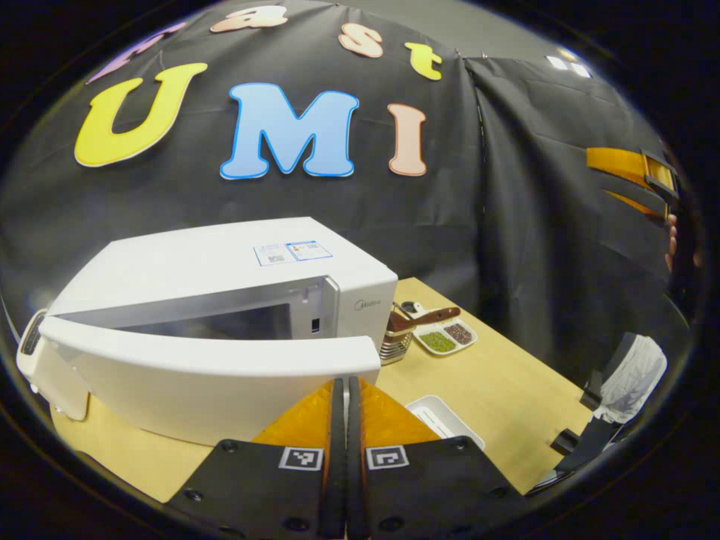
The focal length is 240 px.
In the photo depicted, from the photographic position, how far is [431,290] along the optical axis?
2.597 ft

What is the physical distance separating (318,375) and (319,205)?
1.859 feet

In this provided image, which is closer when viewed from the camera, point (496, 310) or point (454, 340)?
point (454, 340)

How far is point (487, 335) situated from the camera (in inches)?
22.87

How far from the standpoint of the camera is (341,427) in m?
0.082

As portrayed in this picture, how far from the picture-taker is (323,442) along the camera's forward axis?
0.230 feet

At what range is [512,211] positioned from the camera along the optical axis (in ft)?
2.522

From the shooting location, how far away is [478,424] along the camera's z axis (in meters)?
0.318

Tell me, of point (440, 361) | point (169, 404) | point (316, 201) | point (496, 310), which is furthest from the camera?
point (496, 310)

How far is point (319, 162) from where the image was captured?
0.569 metres

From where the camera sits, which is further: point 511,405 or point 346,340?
point 511,405

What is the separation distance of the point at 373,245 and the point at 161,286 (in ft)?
2.108

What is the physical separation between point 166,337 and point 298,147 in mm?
572

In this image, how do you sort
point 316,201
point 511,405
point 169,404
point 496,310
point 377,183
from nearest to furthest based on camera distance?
1. point 169,404
2. point 511,405
3. point 316,201
4. point 377,183
5. point 496,310

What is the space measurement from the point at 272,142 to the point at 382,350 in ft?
1.935

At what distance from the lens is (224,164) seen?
0.441 meters

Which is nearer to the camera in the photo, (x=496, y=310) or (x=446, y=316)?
(x=446, y=316)

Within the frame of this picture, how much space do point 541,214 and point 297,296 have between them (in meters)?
0.908

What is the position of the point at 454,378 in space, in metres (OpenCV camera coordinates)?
(0.209, 0.263, 0.440)

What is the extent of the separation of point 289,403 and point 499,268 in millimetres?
972

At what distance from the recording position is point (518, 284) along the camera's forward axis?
0.819 m

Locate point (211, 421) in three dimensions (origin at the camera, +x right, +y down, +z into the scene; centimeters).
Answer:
(-11.6, 13.9, 12.7)

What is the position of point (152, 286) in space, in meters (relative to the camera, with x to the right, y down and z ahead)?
(-0.215, 0.018, 0.180)
